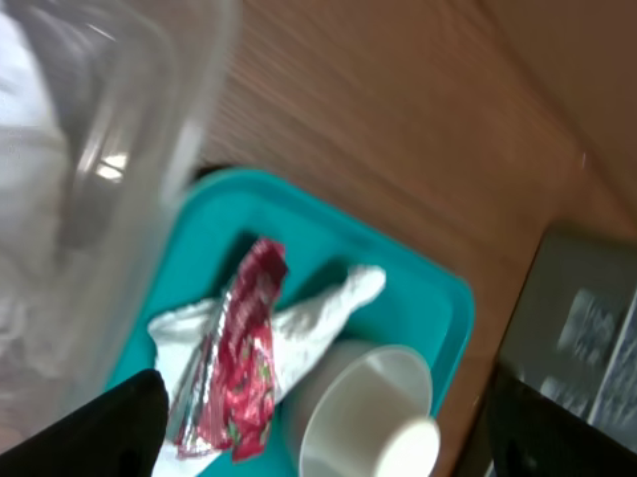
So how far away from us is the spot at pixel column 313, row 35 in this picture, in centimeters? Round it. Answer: approximately 26 cm
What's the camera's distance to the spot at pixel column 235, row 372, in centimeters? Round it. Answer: approximately 25 cm
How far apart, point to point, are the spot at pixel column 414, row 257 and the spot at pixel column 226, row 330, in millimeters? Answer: approximately 160 mm
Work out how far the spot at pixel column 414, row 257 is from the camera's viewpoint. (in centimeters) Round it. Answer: approximately 33 cm
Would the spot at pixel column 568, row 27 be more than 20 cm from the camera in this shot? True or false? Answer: true
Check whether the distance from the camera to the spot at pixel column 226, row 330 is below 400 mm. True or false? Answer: true
